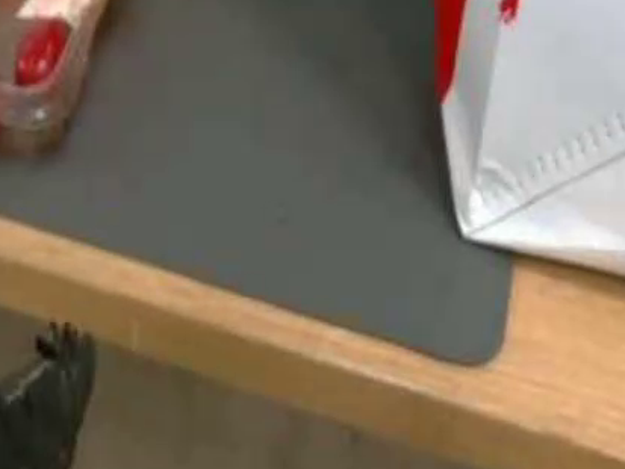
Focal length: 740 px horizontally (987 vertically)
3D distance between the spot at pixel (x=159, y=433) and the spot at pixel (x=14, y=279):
79cm
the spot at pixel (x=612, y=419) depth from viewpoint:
25cm
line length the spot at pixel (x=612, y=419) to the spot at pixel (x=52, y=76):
24cm
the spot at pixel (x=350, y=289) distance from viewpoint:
28cm
